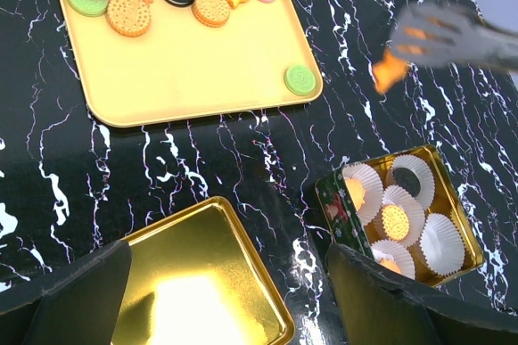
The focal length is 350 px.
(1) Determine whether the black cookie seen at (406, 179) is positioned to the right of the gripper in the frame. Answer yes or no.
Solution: yes
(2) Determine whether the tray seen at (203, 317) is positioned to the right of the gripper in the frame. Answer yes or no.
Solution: no
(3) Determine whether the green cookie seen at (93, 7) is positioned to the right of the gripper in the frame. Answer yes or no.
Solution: no
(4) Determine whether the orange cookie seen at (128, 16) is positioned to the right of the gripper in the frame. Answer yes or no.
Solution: no
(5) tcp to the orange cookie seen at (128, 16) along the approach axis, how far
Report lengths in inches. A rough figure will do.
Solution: 14
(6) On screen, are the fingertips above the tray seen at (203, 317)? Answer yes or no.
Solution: yes
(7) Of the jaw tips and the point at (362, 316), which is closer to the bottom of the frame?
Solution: the point at (362, 316)
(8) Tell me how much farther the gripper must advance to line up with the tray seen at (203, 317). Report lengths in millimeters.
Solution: 61
